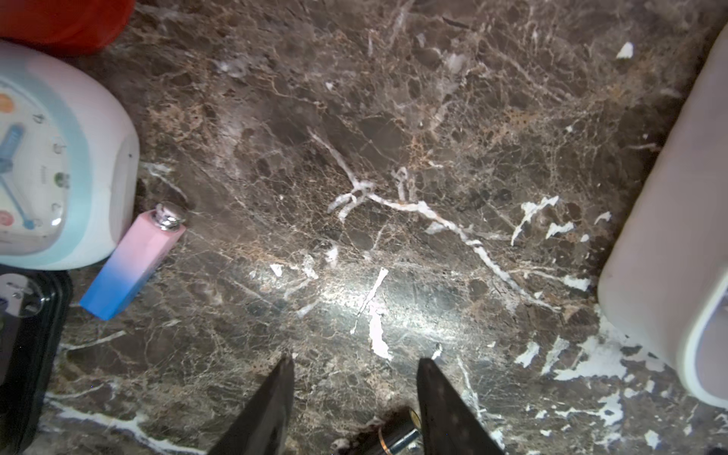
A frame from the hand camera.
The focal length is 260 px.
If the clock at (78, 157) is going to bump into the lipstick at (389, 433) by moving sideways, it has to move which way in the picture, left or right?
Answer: Right
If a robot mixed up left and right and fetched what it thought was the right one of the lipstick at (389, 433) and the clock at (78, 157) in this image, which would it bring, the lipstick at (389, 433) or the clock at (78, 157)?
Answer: The clock
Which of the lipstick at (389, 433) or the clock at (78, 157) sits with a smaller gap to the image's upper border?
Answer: The clock
